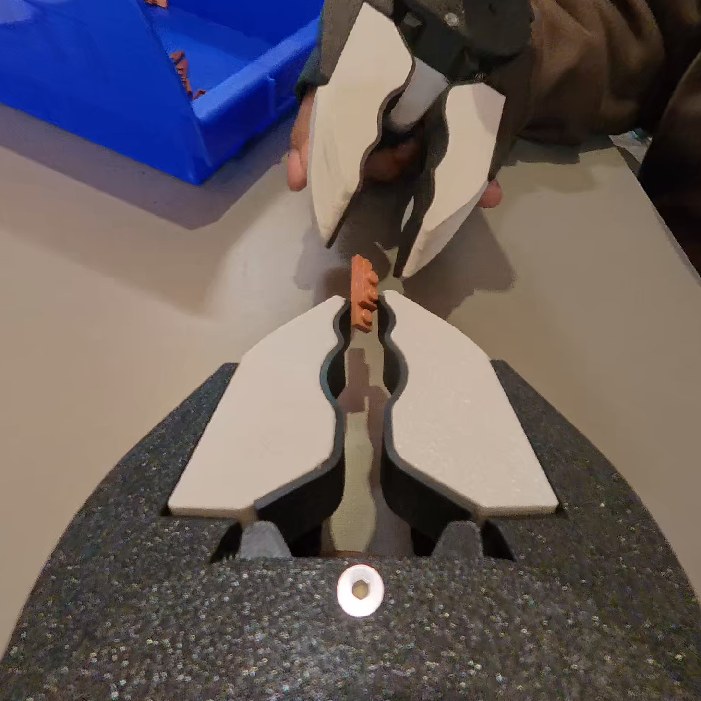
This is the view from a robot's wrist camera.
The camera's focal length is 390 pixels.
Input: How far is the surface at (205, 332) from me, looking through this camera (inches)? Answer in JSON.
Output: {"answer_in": 7.4}
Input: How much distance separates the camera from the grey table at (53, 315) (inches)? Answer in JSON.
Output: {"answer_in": 7.2}
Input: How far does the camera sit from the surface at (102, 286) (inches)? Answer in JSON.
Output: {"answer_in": 7.6}
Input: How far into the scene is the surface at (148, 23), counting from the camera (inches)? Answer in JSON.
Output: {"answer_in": 5.6}
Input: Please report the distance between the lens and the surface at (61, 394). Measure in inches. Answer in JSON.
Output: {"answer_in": 6.5}
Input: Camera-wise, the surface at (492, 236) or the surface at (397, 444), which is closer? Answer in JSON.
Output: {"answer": "surface at (397, 444)"}
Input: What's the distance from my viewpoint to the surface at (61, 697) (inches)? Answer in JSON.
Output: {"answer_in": 1.8}
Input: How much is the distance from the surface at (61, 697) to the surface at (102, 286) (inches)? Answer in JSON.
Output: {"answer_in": 7.3}
